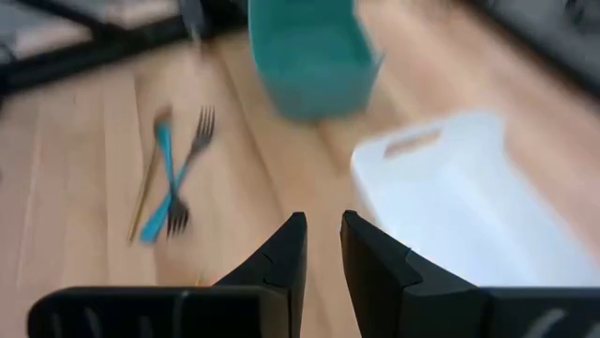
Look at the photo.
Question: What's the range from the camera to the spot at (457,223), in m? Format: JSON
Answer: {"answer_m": 0.295}

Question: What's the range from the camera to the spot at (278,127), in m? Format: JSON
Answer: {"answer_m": 0.383}

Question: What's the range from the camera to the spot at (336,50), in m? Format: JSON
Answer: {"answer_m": 0.449}

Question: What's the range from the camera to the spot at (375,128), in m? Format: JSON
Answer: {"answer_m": 0.369}

